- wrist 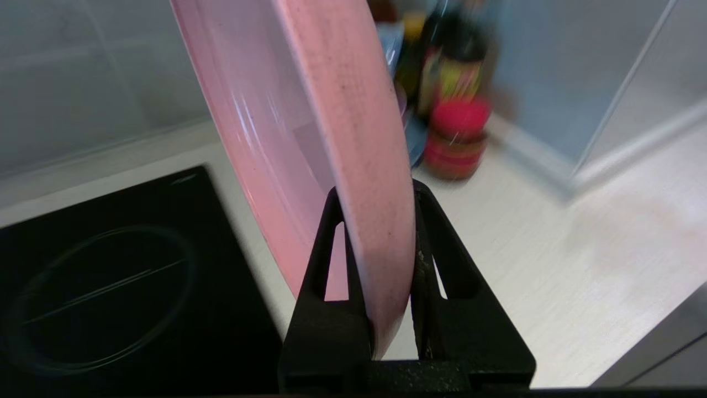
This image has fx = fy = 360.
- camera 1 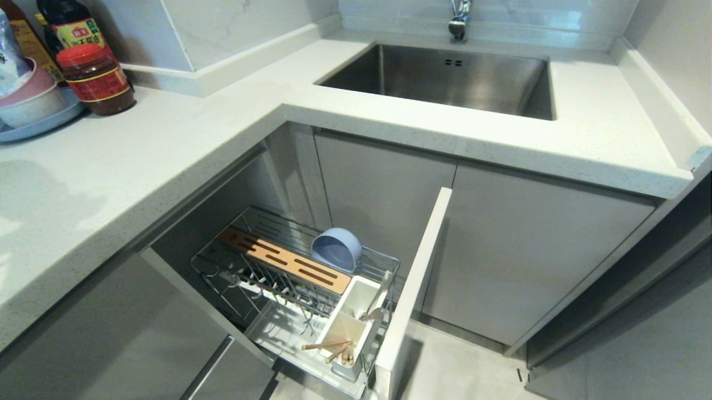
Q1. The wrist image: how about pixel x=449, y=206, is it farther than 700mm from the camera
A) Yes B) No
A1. B) No

